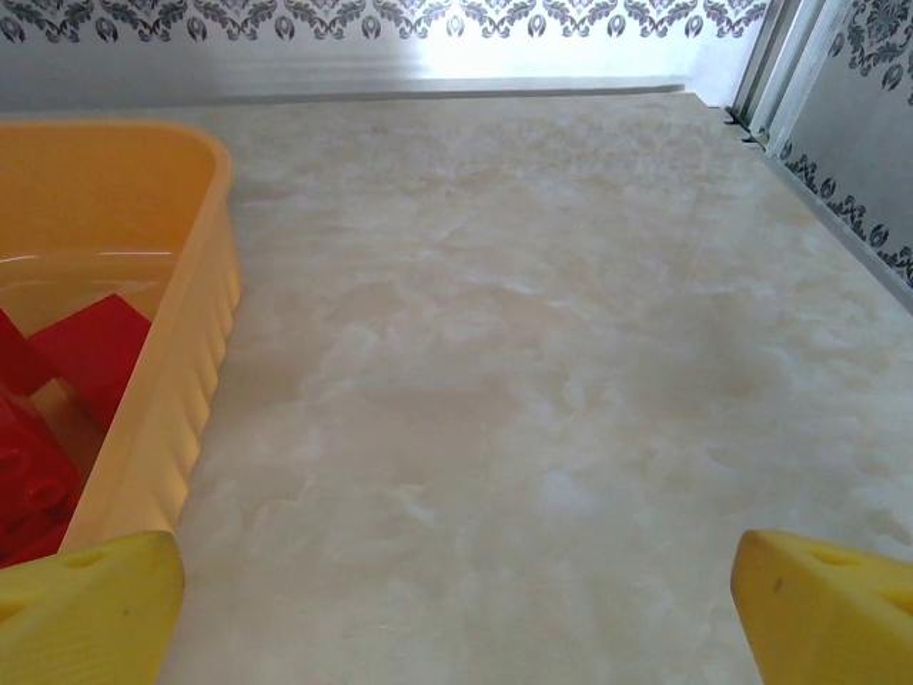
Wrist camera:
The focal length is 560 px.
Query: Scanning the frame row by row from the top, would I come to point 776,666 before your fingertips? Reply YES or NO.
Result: NO
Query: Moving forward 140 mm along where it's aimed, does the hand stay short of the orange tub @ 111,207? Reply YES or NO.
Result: YES
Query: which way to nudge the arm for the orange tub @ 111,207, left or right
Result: left
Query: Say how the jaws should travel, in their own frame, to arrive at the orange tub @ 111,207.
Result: left: 154 mm, up: 21 mm and forward: 184 mm
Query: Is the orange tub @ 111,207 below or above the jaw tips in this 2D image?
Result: above
